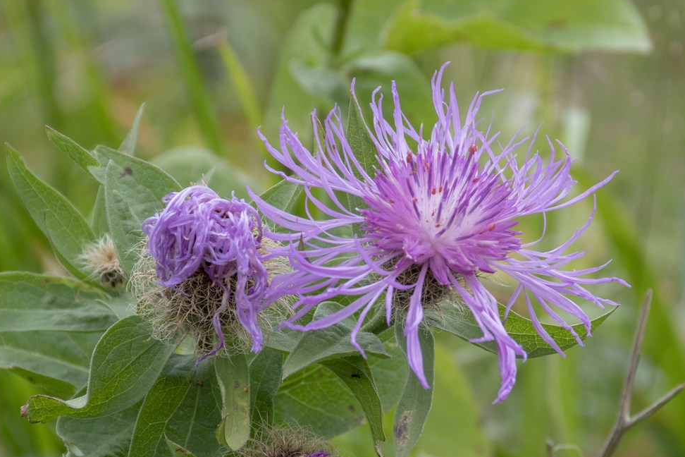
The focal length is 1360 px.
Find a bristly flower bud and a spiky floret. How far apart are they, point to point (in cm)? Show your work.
Bristly flower bud: pixel (204, 272), depth ~ 16.5 cm
Spiky floret: pixel (429, 226), depth ~ 17.2 cm
Offset across the image ~ 2.8 cm
Depth offset = 17.2 - 16.5 = 0.7 cm
Total distance = sqrt(offset across the image**2 + depth offset**2) = sqrt(2.8**2 + 0.7**2) = 2.9 cm
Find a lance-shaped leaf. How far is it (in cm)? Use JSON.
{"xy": [112, 374], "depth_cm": 16.4}
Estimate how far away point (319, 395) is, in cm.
18.7
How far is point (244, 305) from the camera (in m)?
0.16
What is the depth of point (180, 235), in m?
0.16
